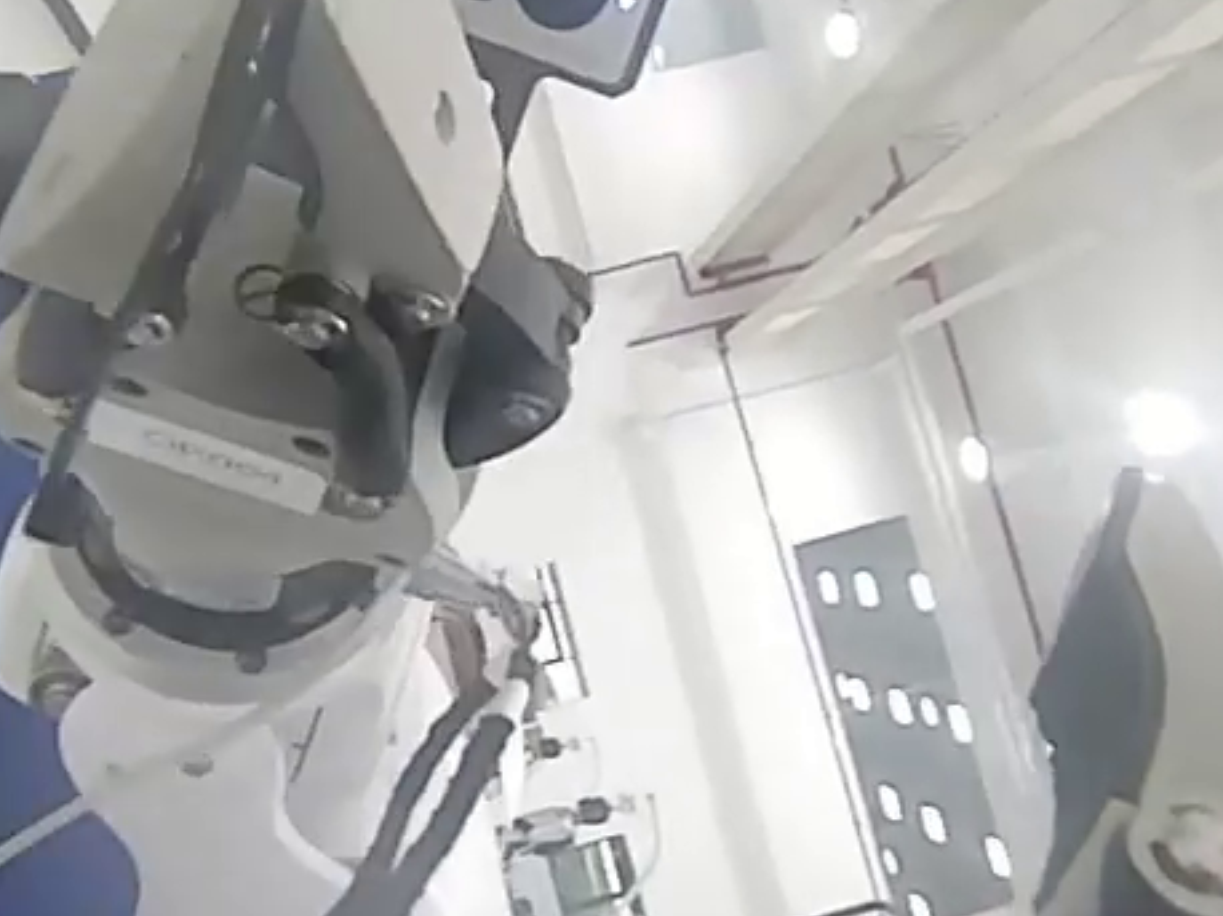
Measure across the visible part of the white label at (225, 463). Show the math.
Real size ~ 3.5 cm
Edges: (92, 422), (324, 495)
Size in pixels = sqrt((324 - 92)**2 + (495 - 422)**2) = 243 px
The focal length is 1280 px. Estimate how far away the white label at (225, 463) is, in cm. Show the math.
Distance = focal length * real size / size in pixels = 1280 * 3.5 / 243 = 18.4 cm
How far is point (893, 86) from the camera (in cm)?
754.2
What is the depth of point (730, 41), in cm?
821.3
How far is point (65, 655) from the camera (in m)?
0.28
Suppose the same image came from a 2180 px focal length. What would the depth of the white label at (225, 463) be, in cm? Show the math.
Distance = focal length * real size / size in pixels = 2180 * 3.5 / 243 = 31.4 cm
